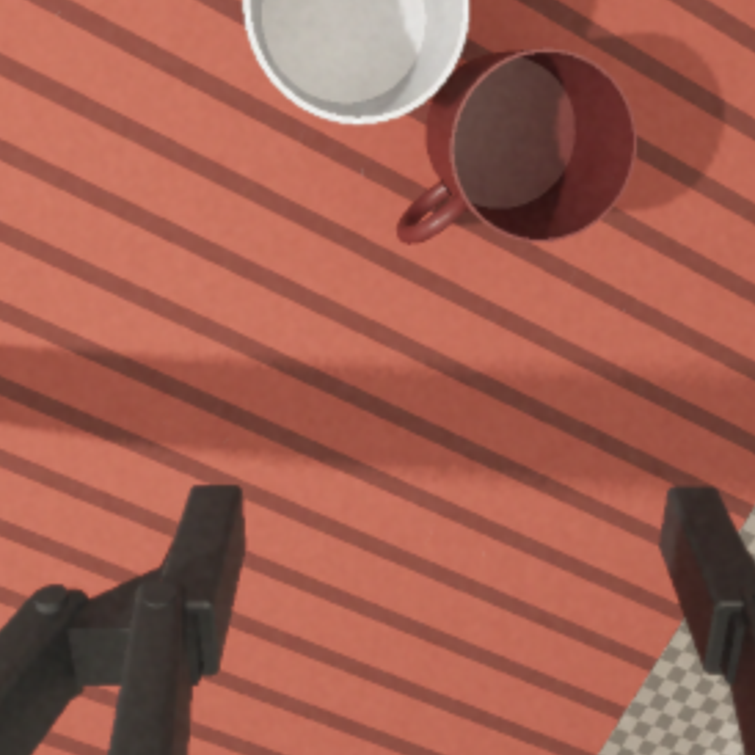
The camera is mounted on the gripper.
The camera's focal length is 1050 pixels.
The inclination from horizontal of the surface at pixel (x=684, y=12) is 0 deg.
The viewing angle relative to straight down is 17 deg.
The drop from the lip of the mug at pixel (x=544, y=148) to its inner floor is 10.6 cm.
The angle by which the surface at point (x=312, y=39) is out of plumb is 90 deg.
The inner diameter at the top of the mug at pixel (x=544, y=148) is 8.8 cm.
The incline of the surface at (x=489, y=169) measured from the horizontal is 0 deg.
